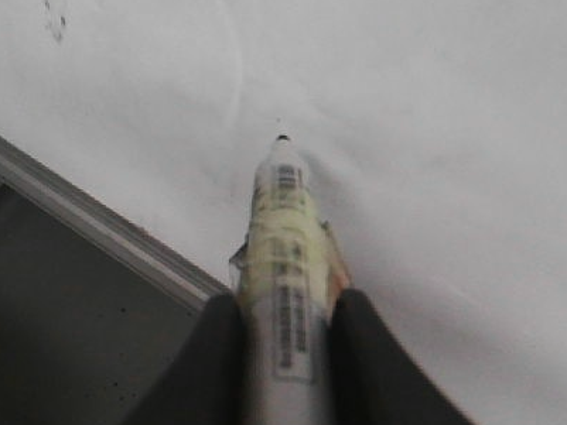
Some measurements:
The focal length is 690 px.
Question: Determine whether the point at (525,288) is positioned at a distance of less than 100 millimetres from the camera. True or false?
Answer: false

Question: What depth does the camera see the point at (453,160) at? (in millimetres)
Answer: about 203 millimetres

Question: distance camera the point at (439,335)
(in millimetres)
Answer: about 240 millimetres

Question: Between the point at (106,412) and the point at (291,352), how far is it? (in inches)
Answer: about 45.2 inches

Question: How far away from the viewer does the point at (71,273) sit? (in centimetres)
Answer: about 126.0 centimetres

